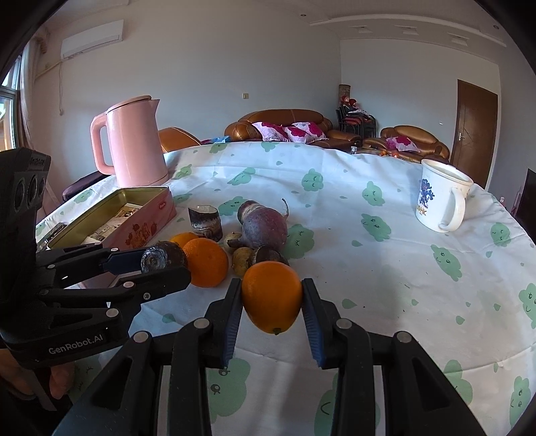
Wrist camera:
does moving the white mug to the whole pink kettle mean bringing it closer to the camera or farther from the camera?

Farther.

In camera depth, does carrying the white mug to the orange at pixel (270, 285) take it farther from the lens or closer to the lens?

Closer.

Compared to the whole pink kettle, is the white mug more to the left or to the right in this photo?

Right.

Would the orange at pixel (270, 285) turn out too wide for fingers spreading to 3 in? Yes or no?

No.

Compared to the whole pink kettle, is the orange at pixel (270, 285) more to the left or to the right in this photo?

Right.

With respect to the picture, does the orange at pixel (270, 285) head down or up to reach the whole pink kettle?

Up.

